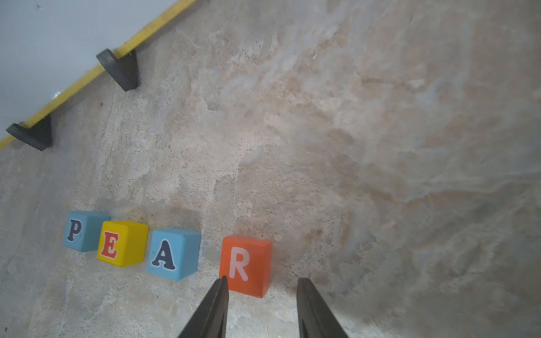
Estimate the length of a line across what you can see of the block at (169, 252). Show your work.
Real size ~ 3.5 cm
Opposite edges: (150, 250), (198, 257)
Apparent size = sqrt((198 - 150)**2 + (257 - 250)**2) = 49 px
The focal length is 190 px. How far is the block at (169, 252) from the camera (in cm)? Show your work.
Depth = focal length * real size / apparent size = 190 * 3.5 / 49 = 13.6 cm
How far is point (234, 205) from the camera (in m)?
0.143
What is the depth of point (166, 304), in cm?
15.3
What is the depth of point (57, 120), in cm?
23.4
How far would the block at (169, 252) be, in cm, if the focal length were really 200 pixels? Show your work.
Depth = focal length * real size / apparent size = 200 * 3.5 / 49 = 14.3 cm
